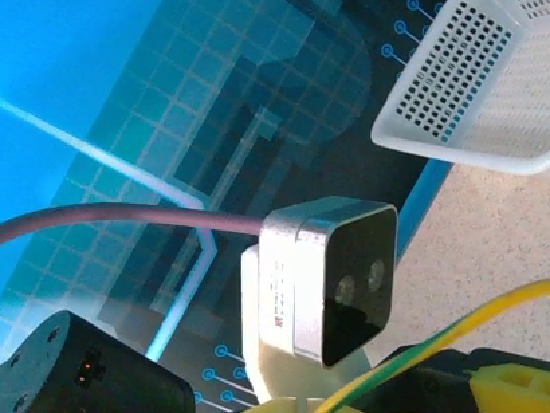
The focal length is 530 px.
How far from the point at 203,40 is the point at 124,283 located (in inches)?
12.43

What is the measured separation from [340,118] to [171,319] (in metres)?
0.347

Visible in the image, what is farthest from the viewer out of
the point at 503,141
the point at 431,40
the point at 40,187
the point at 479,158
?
the point at 431,40

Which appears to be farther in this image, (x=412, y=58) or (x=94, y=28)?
(x=412, y=58)

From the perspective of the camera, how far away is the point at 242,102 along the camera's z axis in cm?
67.4

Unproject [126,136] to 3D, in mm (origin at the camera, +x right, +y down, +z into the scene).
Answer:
(-178, -84, 645)

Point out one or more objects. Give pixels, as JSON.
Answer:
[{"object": "thin yellow-green cable", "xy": [497, 301]}]

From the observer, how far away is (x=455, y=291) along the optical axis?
1.784 feet

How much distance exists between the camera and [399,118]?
673 millimetres

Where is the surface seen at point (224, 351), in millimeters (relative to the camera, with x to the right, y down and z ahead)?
(-68, 197, 705)

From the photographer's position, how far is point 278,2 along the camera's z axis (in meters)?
0.672

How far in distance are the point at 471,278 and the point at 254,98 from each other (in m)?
0.344

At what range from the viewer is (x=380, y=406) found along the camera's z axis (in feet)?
0.519

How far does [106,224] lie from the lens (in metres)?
0.651

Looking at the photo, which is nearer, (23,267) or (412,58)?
(23,267)

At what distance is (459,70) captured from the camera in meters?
0.672

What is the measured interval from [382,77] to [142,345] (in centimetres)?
47.9

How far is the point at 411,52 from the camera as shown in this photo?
2.367ft
